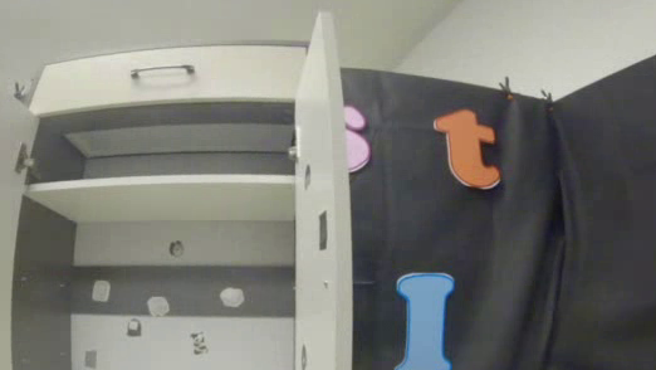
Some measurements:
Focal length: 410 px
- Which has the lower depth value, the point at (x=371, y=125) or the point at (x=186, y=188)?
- The point at (x=186, y=188) is the nearer one.
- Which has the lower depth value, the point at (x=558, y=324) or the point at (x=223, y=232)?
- The point at (x=223, y=232) is the nearer one.
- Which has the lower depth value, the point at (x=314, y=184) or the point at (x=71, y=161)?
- The point at (x=314, y=184) is the nearer one.
